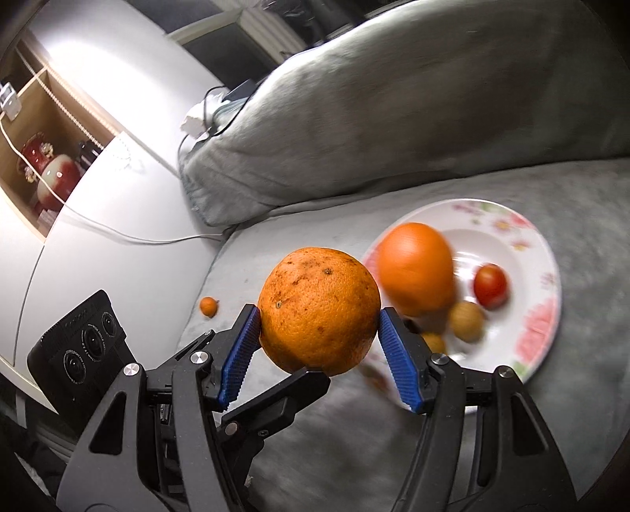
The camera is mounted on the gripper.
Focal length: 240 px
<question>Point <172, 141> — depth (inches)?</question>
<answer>18.4 in.</answer>
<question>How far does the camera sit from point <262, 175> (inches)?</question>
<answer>The depth is 14.2 in.</answer>
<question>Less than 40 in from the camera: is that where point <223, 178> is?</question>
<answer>Yes.</answer>
